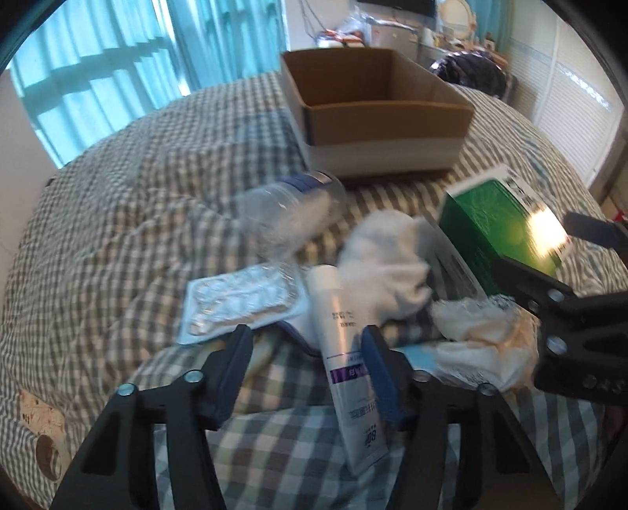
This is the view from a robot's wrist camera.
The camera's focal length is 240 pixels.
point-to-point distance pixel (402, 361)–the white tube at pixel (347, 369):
34 millimeters
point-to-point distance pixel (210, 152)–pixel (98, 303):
243 millimeters
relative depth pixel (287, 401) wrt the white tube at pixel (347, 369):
27 millimeters
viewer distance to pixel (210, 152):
289 millimeters
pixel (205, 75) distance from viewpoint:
1446 millimeters
